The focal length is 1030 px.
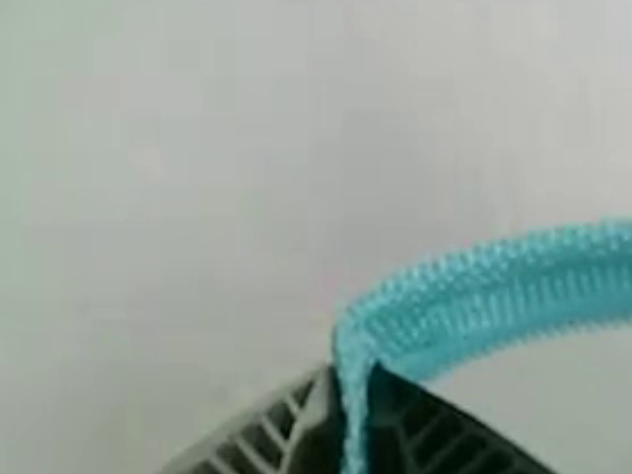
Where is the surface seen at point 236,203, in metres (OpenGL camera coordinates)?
(-0.025, 0.011, -0.332)

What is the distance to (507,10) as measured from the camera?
0.313m

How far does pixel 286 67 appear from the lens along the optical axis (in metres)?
0.341

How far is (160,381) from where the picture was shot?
0.322 m

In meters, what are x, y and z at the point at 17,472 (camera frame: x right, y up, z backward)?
(-0.091, -0.072, -0.333)

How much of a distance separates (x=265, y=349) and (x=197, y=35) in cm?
11.8

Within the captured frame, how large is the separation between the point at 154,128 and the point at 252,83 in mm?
38

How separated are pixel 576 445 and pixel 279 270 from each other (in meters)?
0.104

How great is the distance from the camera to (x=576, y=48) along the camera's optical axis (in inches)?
11.78

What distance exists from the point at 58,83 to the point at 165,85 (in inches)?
1.78

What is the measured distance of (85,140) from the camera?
36.6cm

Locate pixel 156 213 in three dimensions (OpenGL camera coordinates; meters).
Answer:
(-0.052, 0.008, -0.343)

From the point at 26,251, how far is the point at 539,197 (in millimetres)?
176

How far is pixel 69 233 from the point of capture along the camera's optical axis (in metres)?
0.355

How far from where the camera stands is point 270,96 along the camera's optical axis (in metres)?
0.340

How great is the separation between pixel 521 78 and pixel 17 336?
0.602 ft

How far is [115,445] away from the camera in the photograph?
0.322 meters

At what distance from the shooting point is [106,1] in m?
0.383
